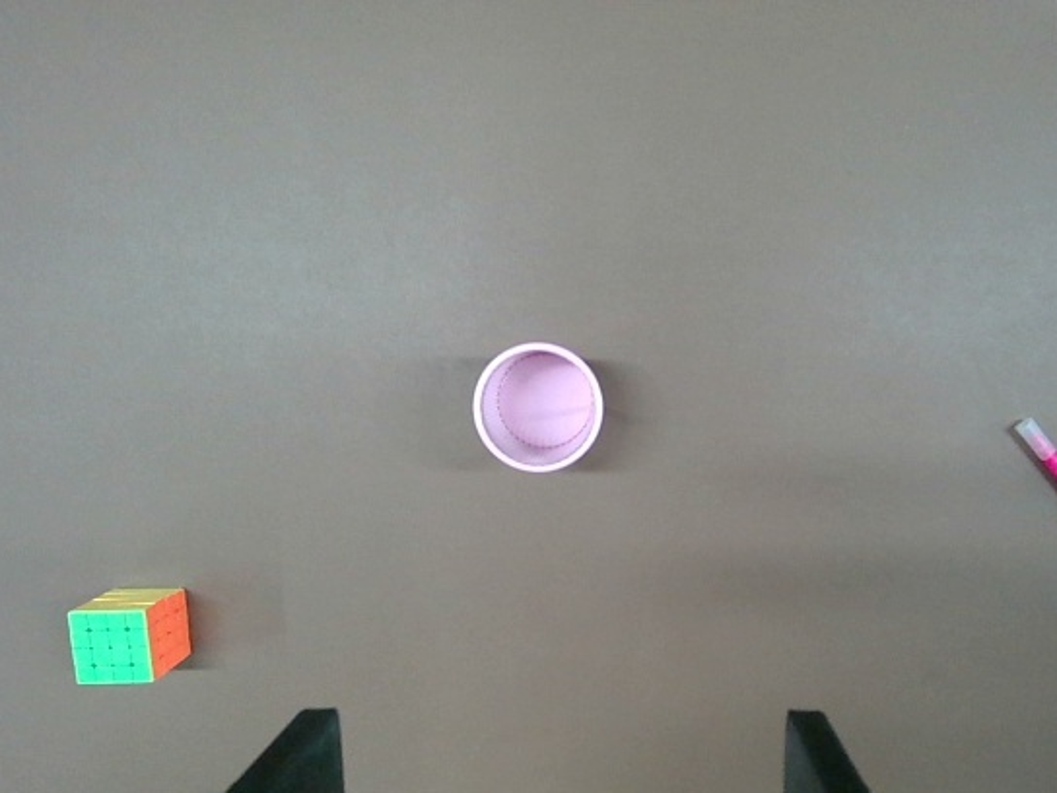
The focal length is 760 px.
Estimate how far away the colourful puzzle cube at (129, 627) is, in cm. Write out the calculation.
True span ≈ 7.5 cm
Endpoints: (129, 589), (129, 683)
Span in the image = 683 - 589 = 94 px
Depth = focal length * true span / span in the image = 760 * 7.5 / 94 = 60.6 cm
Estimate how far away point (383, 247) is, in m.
0.596
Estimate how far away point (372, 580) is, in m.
0.637
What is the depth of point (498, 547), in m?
0.637
